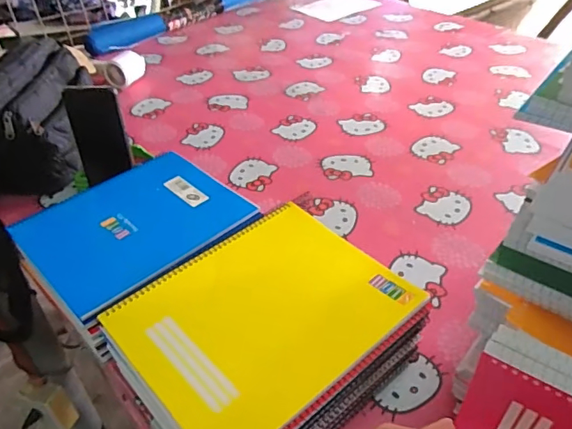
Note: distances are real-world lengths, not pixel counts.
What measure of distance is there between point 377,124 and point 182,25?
69.7cm

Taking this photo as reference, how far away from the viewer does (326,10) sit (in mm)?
1375

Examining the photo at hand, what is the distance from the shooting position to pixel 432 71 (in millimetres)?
1059

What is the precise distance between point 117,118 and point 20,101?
0.429ft

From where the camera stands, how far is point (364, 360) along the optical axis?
0.420 metres

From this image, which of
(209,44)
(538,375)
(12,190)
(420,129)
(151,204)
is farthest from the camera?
(209,44)

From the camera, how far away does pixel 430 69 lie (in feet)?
3.511

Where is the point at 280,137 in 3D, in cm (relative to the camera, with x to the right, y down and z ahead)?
(-1.0, -13.7, 86.8)

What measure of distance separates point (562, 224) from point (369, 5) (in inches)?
49.06

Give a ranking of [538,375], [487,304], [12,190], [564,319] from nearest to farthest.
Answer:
[538,375] → [564,319] → [487,304] → [12,190]

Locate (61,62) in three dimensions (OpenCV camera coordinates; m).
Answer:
(-0.377, -0.254, 0.820)

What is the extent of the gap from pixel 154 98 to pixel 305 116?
0.322 m

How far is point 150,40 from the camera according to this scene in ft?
4.105

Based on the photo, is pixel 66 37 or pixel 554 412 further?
pixel 66 37

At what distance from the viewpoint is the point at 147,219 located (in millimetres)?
614

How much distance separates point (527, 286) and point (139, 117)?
2.565 feet

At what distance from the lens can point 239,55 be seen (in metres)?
1.168

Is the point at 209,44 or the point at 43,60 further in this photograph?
the point at 209,44

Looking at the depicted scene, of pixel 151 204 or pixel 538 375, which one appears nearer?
pixel 538 375

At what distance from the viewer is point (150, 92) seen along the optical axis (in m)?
1.036

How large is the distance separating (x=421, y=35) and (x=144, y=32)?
2.279 feet

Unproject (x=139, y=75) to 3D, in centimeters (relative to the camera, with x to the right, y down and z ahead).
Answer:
(-31.6, -29.8, 105.0)

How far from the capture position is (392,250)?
63.8 centimetres
